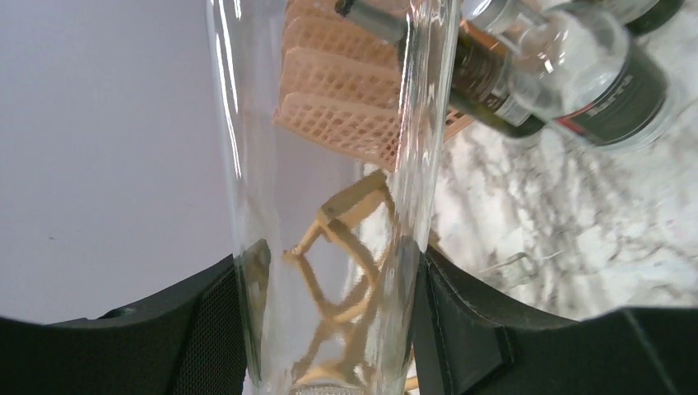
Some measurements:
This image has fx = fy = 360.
Is the spot at [140, 320] or is the spot at [118, 29] the farther one from the camera?
The spot at [118, 29], I'd say.
What's the distance from my viewpoint to the spot at [67, 58]? Round it.
It's about 57 cm away.
How far does the spot at [99, 190] lie from the point of view of this shot? Round it.
The spot at [99, 190] sits about 55 cm away.
Based on this photo, what's the distance between the spot at [118, 29] and the spot at [140, 320]? Round it.
About 74 cm apart.
Give the depth of the spot at [31, 174] relative to the camera. Round it.
That's 51 cm.
The spot at [463, 261]: more than 21 cm from the lens or not? Yes or no?
yes
What is the depth value of the spot at [71, 197]? Round it.
About 53 cm.
